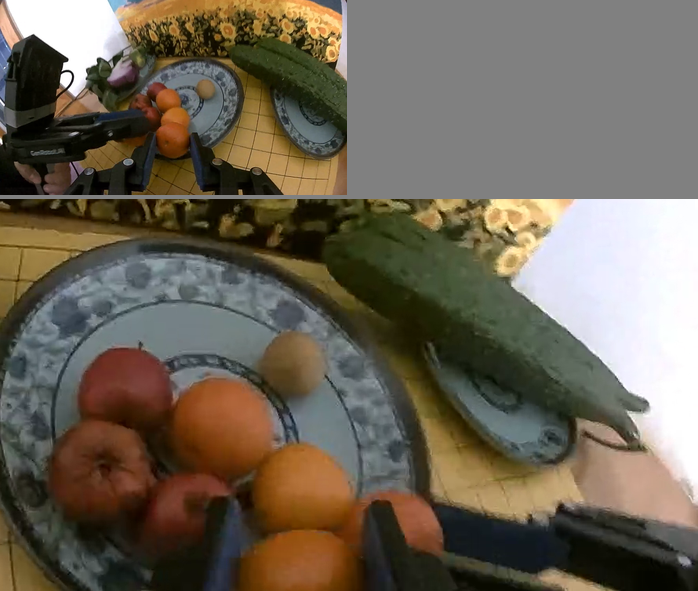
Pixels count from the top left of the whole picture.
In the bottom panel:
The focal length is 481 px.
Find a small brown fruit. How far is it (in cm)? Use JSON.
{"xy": [292, 362], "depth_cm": 19.3}
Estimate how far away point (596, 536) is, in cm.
13.9
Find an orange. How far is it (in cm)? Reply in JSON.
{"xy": [298, 588], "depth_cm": 10.7}
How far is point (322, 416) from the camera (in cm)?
20.9
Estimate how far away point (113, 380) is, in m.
0.14
